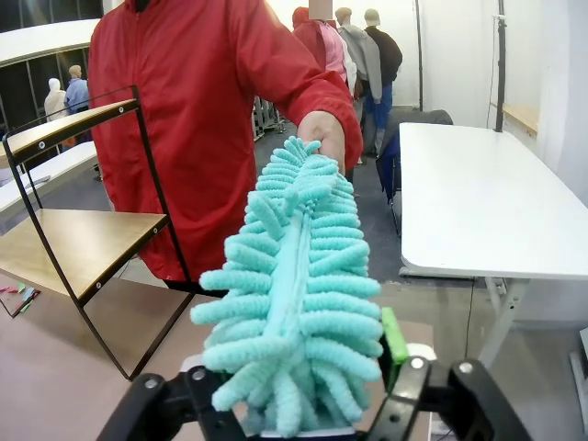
point (57, 55) distance from lens: 4.72 metres
depth of point (527, 126): 1.56 metres
range to point (97, 302): 0.56 metres
straight-line distance point (310, 31) to point (527, 126): 1.57 metres
distance camera to point (535, 125): 1.58 metres
point (352, 324) depth estimate: 0.09 metres
depth of point (411, 252): 0.61 metres
